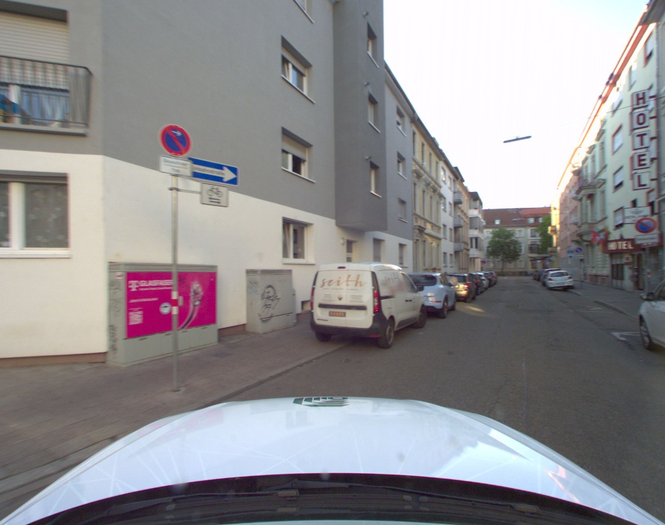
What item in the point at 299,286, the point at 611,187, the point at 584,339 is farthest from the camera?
the point at 611,187

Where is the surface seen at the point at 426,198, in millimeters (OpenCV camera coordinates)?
(7112, -4883, 26259)

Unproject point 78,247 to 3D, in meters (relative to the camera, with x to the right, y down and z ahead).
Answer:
(-4.12, -0.23, 5.21)

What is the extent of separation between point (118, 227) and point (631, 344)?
10304 mm

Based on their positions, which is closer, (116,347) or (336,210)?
(116,347)

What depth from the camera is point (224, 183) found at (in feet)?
16.3

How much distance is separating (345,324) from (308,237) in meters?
5.17

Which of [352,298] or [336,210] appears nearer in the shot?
[352,298]

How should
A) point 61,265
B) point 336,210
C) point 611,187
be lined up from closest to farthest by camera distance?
point 61,265, point 336,210, point 611,187

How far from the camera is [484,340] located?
7.44m

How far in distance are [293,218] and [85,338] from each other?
6295 mm

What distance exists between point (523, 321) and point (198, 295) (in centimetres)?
928

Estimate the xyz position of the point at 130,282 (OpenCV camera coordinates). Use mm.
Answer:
(-3308, 324, 5263)

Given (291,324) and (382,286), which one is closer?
(382,286)

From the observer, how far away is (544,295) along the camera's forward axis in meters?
21.5

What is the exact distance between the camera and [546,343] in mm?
7193

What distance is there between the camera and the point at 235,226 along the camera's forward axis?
8040mm

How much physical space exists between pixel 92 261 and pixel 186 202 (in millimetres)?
2127

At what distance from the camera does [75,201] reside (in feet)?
17.2

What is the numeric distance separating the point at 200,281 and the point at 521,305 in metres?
14.3

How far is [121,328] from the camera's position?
521cm

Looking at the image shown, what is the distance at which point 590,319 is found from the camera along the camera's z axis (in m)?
10.9

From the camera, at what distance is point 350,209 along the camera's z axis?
1238 centimetres
